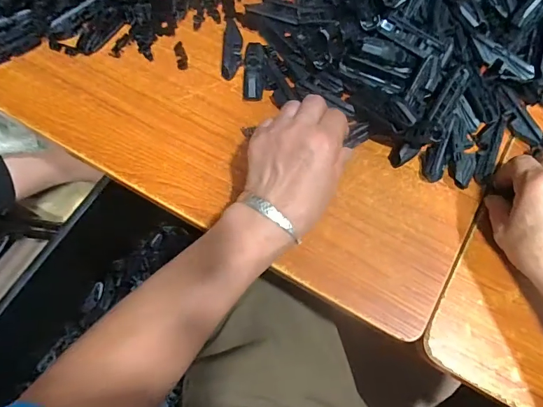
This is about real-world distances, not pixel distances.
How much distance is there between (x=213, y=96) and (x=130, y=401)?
0.309 metres

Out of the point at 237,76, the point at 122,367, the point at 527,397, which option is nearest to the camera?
the point at 122,367

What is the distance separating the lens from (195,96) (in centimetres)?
45.2

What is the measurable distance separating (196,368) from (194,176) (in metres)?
0.200

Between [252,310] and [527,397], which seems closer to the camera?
[527,397]

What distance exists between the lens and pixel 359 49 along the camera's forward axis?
15.95 inches

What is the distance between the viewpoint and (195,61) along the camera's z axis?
1.540 ft

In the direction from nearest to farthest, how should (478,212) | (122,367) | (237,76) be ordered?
(122,367) → (478,212) → (237,76)

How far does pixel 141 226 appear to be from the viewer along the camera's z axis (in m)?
0.938

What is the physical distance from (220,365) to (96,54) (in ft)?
1.259

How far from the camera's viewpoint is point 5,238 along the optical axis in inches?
31.99

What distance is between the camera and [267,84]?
1.455 feet

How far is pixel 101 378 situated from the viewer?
0.887 ft

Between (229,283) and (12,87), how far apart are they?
1.228ft

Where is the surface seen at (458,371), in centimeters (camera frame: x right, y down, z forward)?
(16.4, 14.7, 33.1)

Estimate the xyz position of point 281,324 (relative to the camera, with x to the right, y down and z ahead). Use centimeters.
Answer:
(1.3, 14.4, 47.0)

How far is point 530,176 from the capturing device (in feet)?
0.981

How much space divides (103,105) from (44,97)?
7.0cm

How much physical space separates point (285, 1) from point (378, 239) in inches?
12.06

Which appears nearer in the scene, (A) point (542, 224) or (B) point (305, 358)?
(A) point (542, 224)

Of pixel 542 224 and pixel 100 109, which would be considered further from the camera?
pixel 100 109

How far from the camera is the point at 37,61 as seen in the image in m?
0.492

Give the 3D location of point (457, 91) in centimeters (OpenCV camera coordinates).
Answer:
(19.0, -11.4, 38.5)
